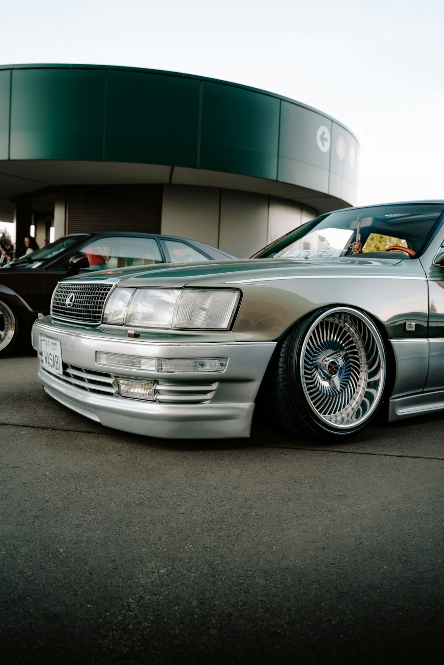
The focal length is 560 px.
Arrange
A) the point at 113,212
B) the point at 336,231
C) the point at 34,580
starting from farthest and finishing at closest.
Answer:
the point at 113,212, the point at 336,231, the point at 34,580

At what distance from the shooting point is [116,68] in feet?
39.0

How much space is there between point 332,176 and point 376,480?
546 inches

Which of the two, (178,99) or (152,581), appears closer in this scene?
(152,581)

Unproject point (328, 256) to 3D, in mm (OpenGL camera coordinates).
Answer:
(680, 484, -3555)

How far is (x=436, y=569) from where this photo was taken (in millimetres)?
1733

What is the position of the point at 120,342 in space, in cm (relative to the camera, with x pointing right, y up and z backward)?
(-50, -5, -275)

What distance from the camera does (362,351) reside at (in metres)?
3.09

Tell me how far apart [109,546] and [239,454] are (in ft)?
3.60

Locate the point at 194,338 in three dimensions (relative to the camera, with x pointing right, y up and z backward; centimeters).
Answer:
(-13, -3, -266)

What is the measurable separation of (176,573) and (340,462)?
4.27 feet

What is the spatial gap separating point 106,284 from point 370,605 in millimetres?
2140

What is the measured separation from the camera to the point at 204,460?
106 inches

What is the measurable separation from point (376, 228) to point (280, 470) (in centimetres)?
195

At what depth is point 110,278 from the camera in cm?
315

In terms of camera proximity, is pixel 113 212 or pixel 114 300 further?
pixel 113 212

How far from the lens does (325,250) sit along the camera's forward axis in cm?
367

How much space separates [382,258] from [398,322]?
1.68ft

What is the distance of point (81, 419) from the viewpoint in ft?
11.0

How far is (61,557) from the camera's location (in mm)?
1740

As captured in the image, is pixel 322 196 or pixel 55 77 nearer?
pixel 55 77

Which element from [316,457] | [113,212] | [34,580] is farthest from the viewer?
[113,212]

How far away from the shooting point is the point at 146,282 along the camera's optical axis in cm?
289
